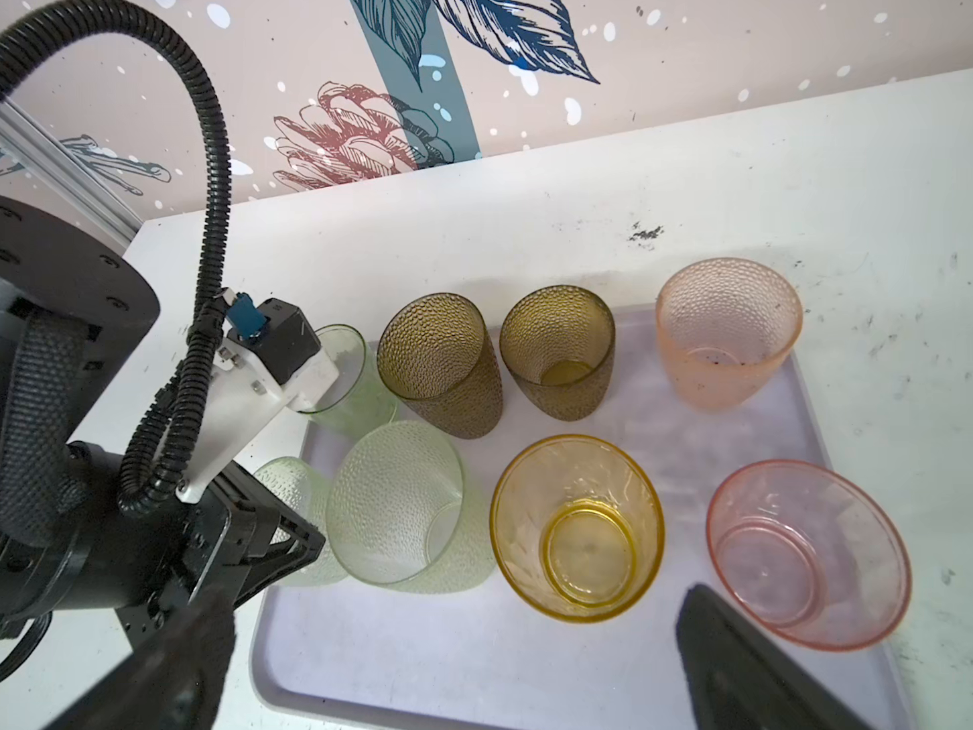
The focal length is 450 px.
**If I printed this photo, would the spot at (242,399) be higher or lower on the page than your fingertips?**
Higher.

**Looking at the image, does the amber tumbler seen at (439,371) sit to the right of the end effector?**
No.

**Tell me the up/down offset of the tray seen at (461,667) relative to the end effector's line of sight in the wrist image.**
Down 21.0 centimetres.

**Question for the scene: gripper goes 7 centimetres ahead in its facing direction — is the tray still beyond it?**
Yes.

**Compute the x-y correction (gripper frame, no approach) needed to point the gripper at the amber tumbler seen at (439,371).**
Left 1.0 centimetres and down 9.2 centimetres.

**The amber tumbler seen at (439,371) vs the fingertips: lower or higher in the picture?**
Higher.

